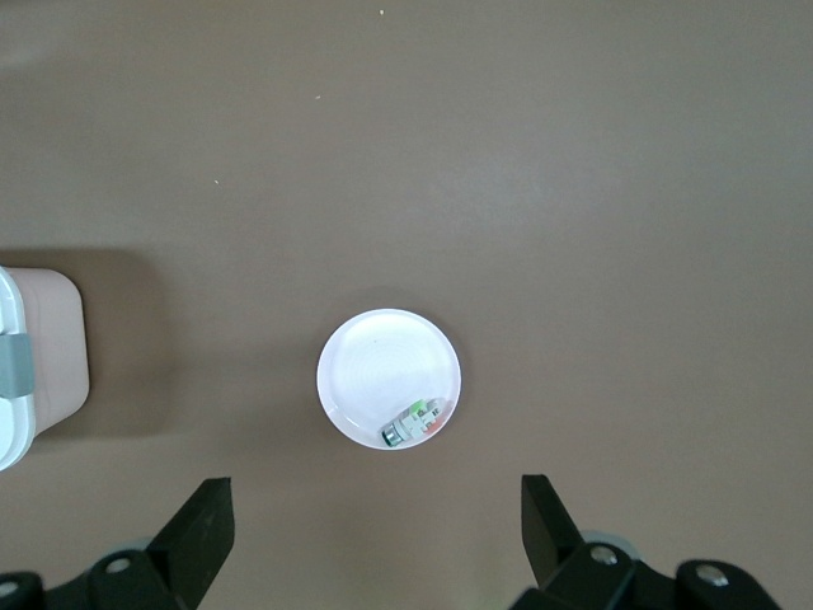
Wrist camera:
Do you know how wide the pink plate @ (381, 362) is in mm?
184
Need depth of the grey latch @ (15, 365) from the camera. (Unit: mm)
500
Roughly how far is the grey latch @ (15, 365) from the pink plate @ (381, 362) in the actual scene in mm?
396
The pink plate @ (381, 362) is how far from the camera in mm?
645
